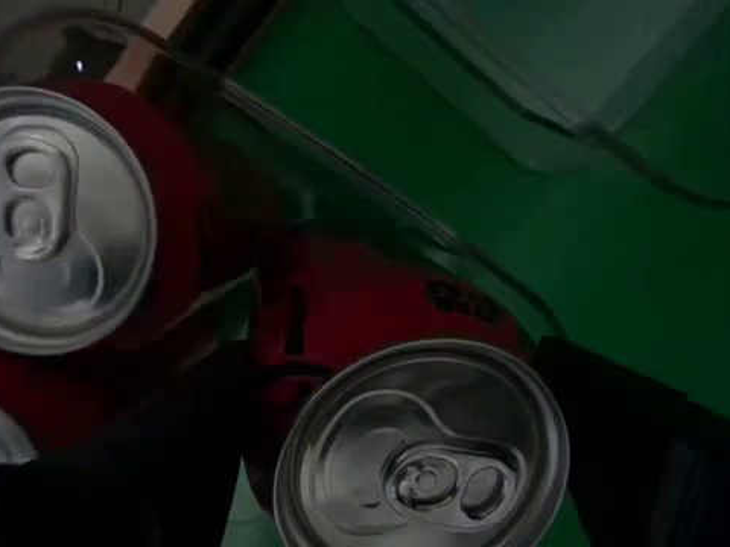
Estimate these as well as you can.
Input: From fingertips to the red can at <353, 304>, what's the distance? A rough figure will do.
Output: approximately 2 centimetres
